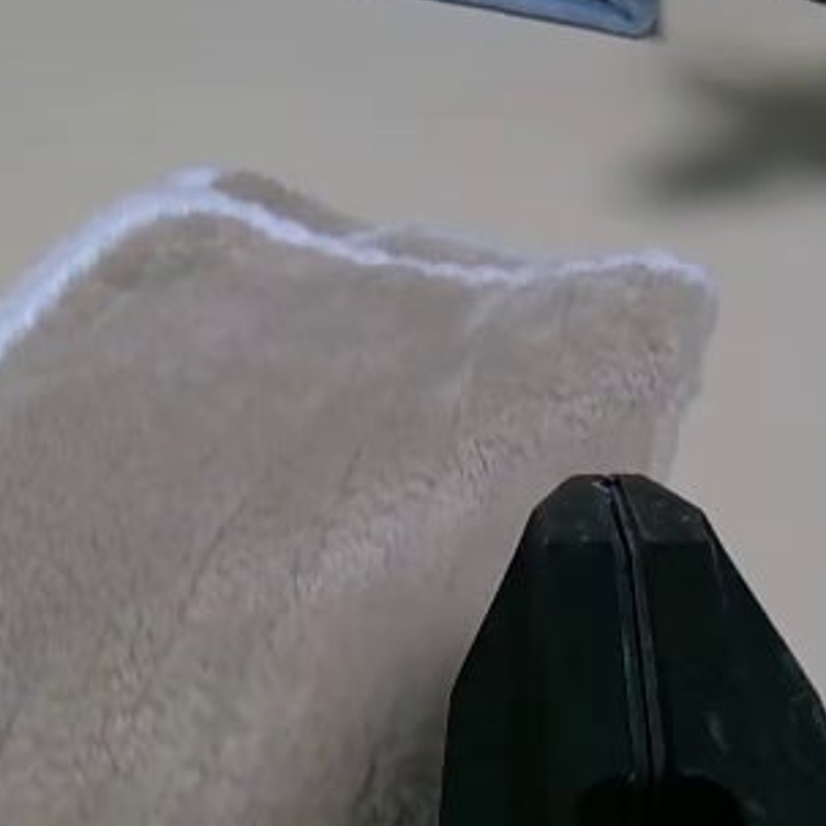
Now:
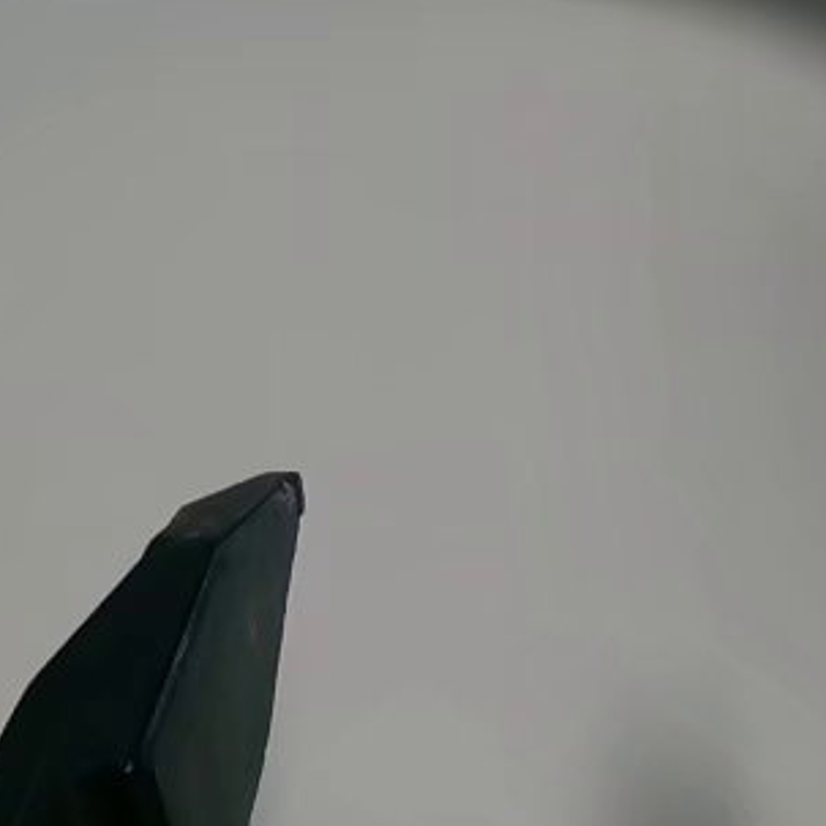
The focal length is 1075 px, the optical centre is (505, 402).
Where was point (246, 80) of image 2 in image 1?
[557, 125]
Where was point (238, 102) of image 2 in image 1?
[547, 143]
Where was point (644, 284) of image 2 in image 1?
out of view
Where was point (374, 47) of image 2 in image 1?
[675, 125]
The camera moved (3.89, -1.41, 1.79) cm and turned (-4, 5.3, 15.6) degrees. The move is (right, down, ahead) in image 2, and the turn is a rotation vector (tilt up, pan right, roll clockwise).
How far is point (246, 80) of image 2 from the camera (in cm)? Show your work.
Match in image 1: (557, 125)
Lens distortion: small
Without the rotation = (557, 125) rotated by (4, -5.3, -15.6) degrees = (370, 53)
Parallax in x = 370 - 246 = 124 px
Pixels from centre = 370 - 505 = -135 px
Depth = (focal length * move right - pixels from centre * move ahead) / parallax = (1075 * 3.89 - (-135) * 1.79) / 124 = (4181.75 - (-241.65)) / 124 = 4423.4 / 124 = 35.7 cm
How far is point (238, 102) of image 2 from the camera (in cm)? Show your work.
Match in image 1: (547, 143)
Lens distortion: small
Without the rotation = (547, 143) rotated by (4, -5.3, -15.6) degrees = (365, 74)
Parallax in x = 365 - 238 = 127 px
Pixels from centre = 365 - 505 = -140 px
Depth = (focal length * move right - pixels from centre * move ahead) / parallax = (1075 * 3.89 - (-140) * 1.79) / 127 = (4181.75 - (-250.6)) / 127 = 4432.35 / 127 = 34.9 cm
